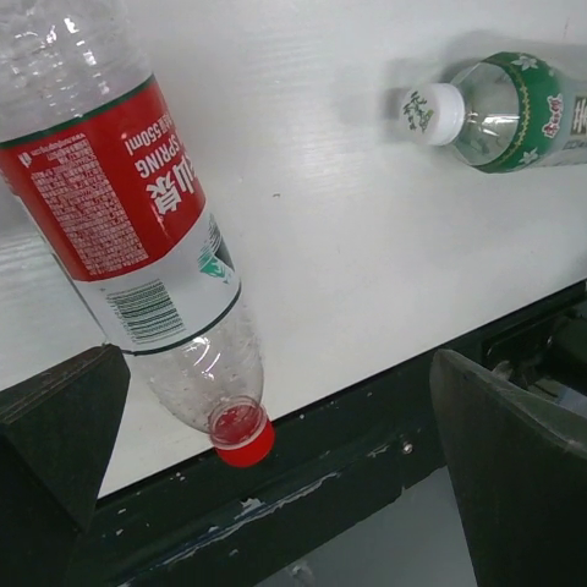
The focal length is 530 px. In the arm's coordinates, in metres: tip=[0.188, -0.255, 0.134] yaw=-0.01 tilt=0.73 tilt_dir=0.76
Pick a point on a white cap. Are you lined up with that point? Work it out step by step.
White cap: pixel (432, 113)
Where the gripper would land if it went straight down: (189, 285)
Gap right in the picture ≈ 0.138 m
Gap up in the picture ≈ 0.055 m
Picture right, in the arm's axes = (cos(yaw), sin(yaw)) = (cos(-0.01), sin(-0.01)) = (1.000, -0.010)
Picture up, in the arm's axes = (-sin(yaw), cos(yaw)) = (0.010, 1.000)
Move = gap right · picture right + gap up · picture up = 0.138 · (1.000, -0.010) + 0.055 · (0.010, 1.000) = (0.139, 0.054) m
Target = tip + move = (0.188, -0.255) + (0.139, 0.054) = (0.327, -0.201) m
Length of the move = √(0.139² + 0.054²) = 0.149 m
Lined up (within 0.02 m)? 0.149 ≥ 0.02, so no
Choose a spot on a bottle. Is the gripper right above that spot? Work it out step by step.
Bottle: pixel (39, 61)
Where the gripper would land if it went straight down: (189, 285)
Gap right in the picture ≈ -0.039 m
Gap up in the picture ≈ 0.078 m
Picture right, in the arm's axes = (cos(yaw), sin(yaw)) = (cos(-0.01), sin(-0.01)) = (1.000, -0.010)
Picture up, in the arm's axes = (-sin(yaw), cos(yaw)) = (0.010, 1.000)
Move = gap right · picture right + gap up · picture up = -0.039 · (1.000, -0.010) + 0.078 · (0.010, 1.000) = (-0.038, 0.078) m
Target = tip + move = (0.188, -0.255) + (-0.038, 0.078) = (0.150, -0.177) m
Length of the move = √((-0.038)² + 0.078²) = 0.087 m
Lined up (within 0.02 m)? 0.087 ≥ 0.02, so no
